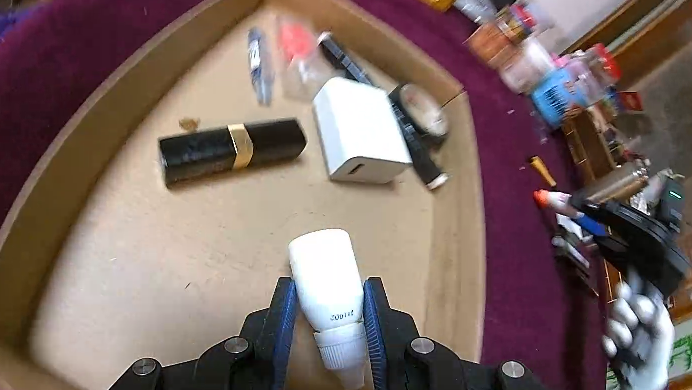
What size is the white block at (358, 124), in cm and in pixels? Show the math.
Physical size ≈ 6.7 cm
Edge pixels: (347, 79), (373, 182)
Size in pixels = √((373 - 347)² + (182 - 79)²) = 106 px
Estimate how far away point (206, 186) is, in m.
0.141
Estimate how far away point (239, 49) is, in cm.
18.7
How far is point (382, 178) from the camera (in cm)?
19.2
